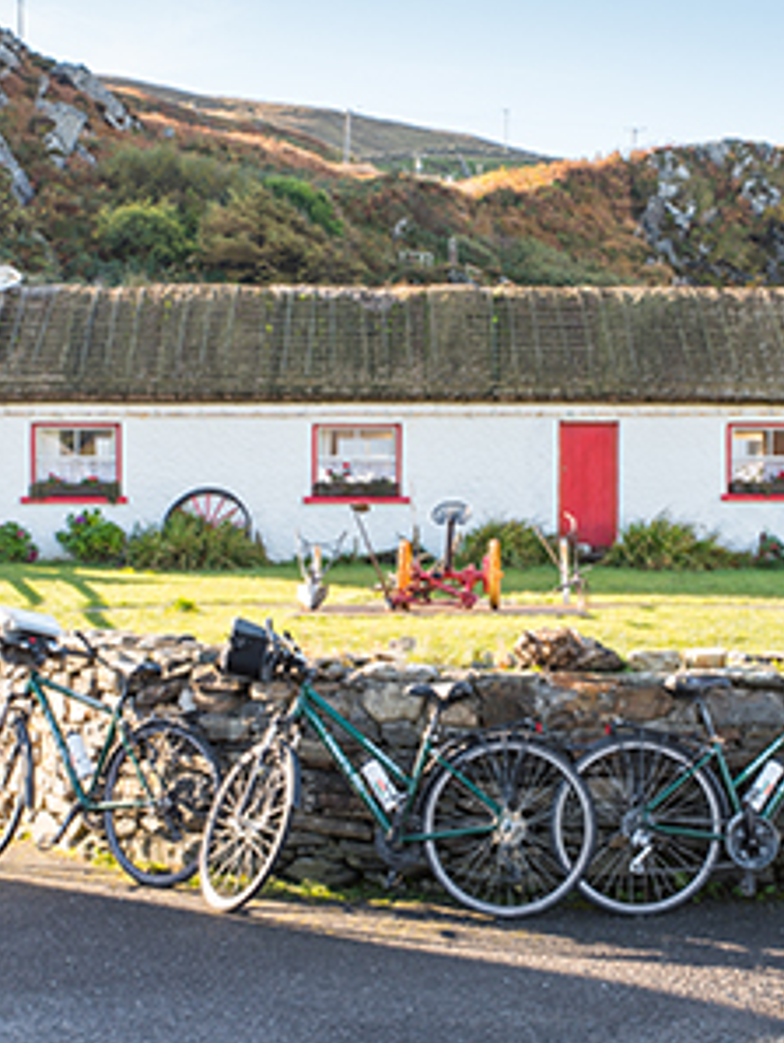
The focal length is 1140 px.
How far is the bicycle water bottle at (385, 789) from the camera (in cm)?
531.2
